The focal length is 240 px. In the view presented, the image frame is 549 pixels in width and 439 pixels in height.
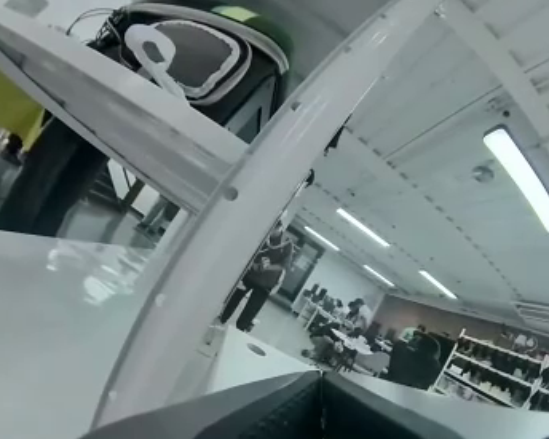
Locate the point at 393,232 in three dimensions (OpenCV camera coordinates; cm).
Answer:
(222.0, 20.0, 416.3)

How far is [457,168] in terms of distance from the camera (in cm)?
211.9

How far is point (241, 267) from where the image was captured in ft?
0.367

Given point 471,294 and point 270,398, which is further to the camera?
point 471,294

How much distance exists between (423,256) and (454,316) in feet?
4.494

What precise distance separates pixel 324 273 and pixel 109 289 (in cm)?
441.3

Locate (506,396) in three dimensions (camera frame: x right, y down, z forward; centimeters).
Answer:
(359.3, 273.7, 206.7)

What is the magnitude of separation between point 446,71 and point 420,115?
55.3 cm

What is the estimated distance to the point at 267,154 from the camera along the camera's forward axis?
0.119 meters

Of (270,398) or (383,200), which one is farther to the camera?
(383,200)

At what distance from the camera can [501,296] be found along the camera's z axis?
3115 mm

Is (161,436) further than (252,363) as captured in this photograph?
No

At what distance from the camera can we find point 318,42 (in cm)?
49.3

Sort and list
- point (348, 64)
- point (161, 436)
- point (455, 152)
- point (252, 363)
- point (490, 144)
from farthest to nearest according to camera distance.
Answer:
1. point (455, 152)
2. point (490, 144)
3. point (252, 363)
4. point (348, 64)
5. point (161, 436)

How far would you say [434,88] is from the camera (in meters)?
1.658

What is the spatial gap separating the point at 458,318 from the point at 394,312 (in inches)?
50.90

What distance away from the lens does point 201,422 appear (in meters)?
0.058

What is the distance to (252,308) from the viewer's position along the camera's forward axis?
2.782 m

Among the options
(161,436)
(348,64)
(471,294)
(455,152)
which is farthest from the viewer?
(471,294)

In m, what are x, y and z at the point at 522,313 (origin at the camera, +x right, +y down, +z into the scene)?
(4.229, 1.508, 2.602)

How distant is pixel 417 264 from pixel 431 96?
129.48 inches

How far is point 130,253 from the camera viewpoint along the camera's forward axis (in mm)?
1216

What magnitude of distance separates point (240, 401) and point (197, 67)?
355 millimetres
